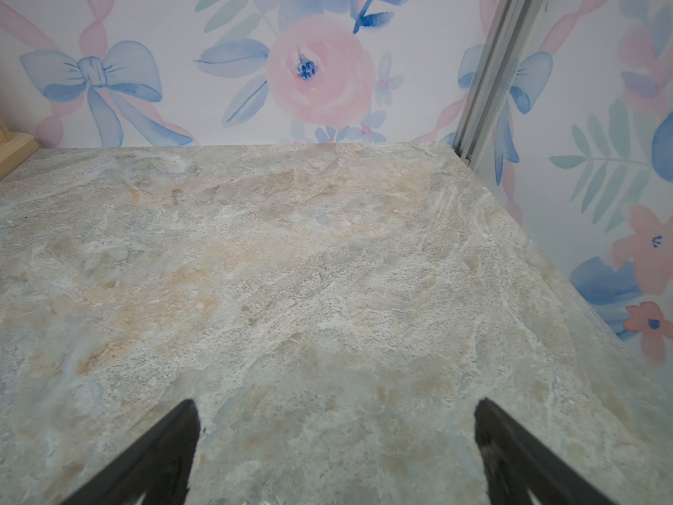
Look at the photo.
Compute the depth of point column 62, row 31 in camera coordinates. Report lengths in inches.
Roughly 12.4 inches.
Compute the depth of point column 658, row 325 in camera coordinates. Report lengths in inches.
Roughly 9.0 inches.
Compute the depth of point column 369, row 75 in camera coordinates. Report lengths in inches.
Roughly 15.2 inches.
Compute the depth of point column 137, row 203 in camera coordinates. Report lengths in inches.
Roughly 12.0 inches.
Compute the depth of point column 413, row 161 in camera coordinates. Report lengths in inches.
Roughly 15.8 inches.
